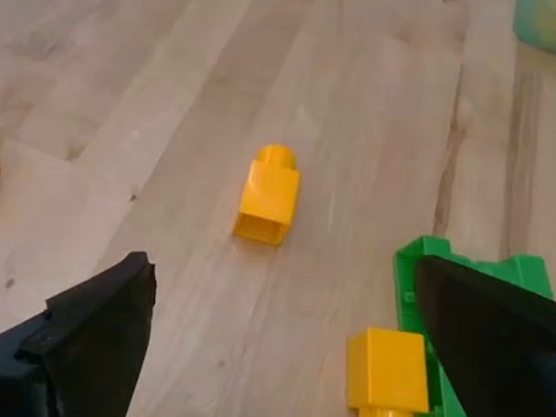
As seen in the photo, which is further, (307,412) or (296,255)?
(296,255)

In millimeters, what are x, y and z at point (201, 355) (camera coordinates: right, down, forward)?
(-43, 82, 242)

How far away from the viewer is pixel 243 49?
35.5 cm

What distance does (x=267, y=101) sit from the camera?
335 millimetres

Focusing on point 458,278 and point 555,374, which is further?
point 458,278

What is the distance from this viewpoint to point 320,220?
0.30 meters

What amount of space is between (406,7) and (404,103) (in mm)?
124

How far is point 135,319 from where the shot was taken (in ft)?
0.29

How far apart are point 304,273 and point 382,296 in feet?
0.17

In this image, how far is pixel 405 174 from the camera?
0.33 metres

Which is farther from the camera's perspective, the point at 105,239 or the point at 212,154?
the point at 212,154

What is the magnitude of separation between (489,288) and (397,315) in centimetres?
20.2

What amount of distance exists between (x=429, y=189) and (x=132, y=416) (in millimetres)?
247

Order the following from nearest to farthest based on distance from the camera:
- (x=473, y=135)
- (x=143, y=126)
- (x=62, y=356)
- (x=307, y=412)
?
1. (x=62, y=356)
2. (x=307, y=412)
3. (x=143, y=126)
4. (x=473, y=135)

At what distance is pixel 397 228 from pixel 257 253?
0.10m

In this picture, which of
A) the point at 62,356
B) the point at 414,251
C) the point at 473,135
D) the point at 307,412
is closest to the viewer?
the point at 62,356

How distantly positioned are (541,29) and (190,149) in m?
0.35

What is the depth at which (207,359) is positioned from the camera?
24.1cm

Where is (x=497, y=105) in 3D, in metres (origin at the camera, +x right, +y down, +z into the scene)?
(0.187, -0.088, 0.388)

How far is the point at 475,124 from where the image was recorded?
0.37 m

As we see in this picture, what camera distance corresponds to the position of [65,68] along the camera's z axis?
30.9 centimetres

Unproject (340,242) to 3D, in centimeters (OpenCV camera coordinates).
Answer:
(4.1, 2.2, 29.3)

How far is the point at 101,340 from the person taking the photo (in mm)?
75
